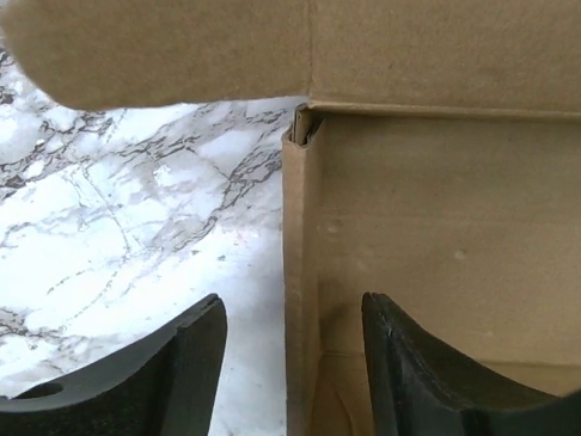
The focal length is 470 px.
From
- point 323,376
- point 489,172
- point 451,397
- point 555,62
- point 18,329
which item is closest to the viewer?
point 451,397

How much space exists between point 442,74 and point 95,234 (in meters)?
0.151

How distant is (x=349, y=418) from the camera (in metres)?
0.169

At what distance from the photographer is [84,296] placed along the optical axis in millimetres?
191

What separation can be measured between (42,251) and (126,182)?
45 millimetres

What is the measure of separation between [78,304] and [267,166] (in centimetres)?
9.5

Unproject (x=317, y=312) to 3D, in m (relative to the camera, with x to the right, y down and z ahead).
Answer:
(0.010, 0.035, 0.170)

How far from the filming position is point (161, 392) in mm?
84

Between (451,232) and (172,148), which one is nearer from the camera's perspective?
(451,232)

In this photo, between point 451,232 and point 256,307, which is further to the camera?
point 256,307

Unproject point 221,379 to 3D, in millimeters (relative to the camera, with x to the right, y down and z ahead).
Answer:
(-27, 64, 185)

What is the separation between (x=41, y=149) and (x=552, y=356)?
21.3cm

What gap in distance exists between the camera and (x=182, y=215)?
0.611ft

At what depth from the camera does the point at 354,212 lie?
16.2 cm

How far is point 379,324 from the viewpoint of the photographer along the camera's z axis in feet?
0.371

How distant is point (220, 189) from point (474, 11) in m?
0.121

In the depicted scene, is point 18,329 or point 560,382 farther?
point 18,329

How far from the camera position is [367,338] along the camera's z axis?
0.442 ft

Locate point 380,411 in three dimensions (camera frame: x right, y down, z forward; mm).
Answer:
(22, 46, 109)

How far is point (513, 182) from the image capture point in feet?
0.501

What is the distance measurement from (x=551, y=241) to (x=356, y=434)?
0.321 feet

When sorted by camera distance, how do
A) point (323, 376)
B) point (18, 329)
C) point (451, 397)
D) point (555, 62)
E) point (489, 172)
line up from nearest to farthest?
point (451, 397) < point (555, 62) < point (489, 172) < point (323, 376) < point (18, 329)

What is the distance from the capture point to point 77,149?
0.628 ft
